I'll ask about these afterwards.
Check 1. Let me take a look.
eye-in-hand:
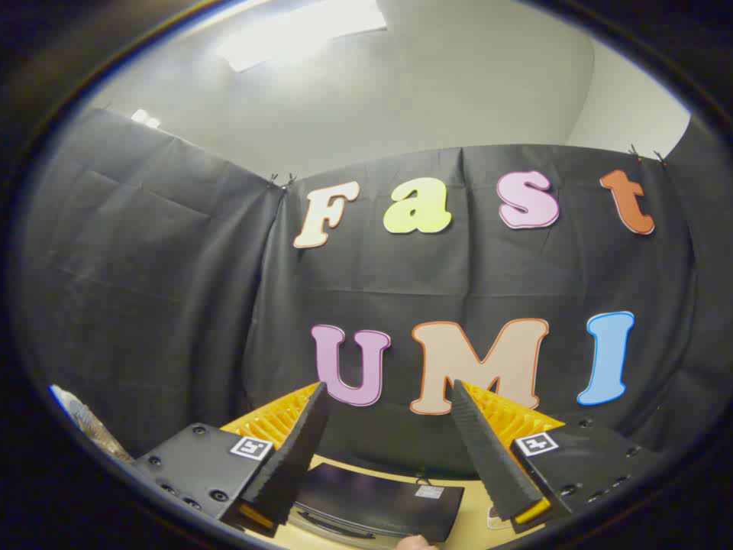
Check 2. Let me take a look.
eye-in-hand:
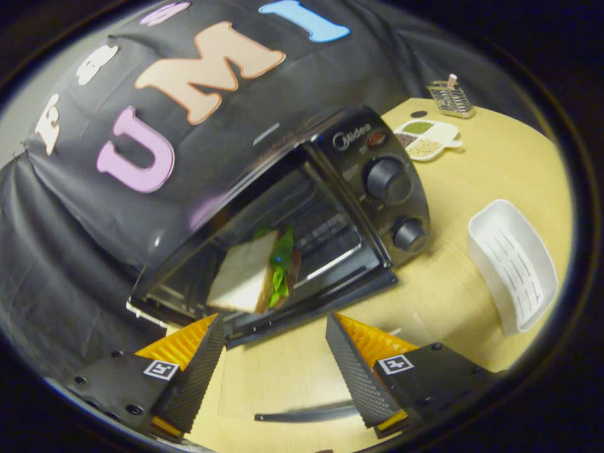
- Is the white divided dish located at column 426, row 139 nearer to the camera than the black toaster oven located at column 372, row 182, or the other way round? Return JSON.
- {"result": "black toaster oven"}
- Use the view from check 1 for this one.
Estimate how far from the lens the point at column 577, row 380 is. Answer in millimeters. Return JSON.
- {"result_mm": 408}
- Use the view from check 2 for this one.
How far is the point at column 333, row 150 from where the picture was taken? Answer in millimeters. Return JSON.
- {"result_mm": 125}
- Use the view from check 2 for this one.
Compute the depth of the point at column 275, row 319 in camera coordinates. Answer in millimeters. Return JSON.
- {"result_mm": 253}
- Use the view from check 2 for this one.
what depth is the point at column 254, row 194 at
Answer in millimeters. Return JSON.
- {"result_mm": 139}
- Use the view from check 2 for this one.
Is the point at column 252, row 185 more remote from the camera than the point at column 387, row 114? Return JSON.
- {"result": false}
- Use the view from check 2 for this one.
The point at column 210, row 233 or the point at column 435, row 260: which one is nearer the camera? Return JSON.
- {"result": "point at column 210, row 233"}
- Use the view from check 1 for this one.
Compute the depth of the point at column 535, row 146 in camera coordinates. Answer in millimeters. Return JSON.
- {"result_mm": 643}
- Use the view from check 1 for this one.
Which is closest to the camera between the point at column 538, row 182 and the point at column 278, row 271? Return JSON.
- {"result": "point at column 538, row 182"}
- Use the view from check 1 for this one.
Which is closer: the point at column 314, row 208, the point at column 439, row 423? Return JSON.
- {"result": "point at column 439, row 423"}
